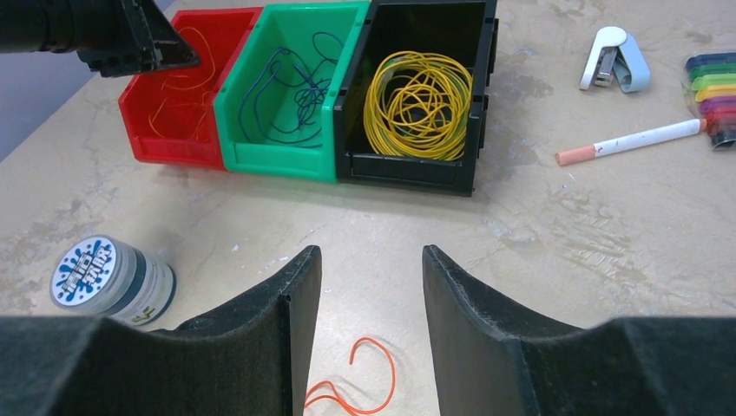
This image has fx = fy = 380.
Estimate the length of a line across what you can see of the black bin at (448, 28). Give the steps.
Real size ≈ 12.2 cm
Opposite edges: (343, 82), (487, 99)
Size in pixels = √((487 − 343)² + (99 − 82)²) = 145 px
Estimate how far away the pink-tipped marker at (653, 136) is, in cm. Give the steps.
Real size ≈ 12.6 cm
Opposite edges: (556, 160), (706, 123)
Size in pixels = √((706 − 556)² + (160 − 123)²) = 154 px
Distance = focal length × real size / size in pixels = 380 × 12.6 / 154 = 31.1 cm
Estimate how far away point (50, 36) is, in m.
0.271
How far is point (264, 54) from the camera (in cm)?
39.6
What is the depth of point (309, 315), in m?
0.120
